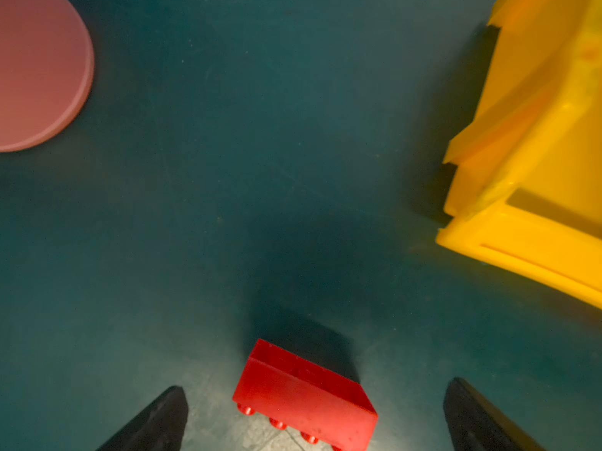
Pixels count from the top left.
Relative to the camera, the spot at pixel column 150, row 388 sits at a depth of 5 inches.
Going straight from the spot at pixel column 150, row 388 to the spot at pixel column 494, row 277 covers 8 inches.
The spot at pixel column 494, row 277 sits 6 inches from the camera.
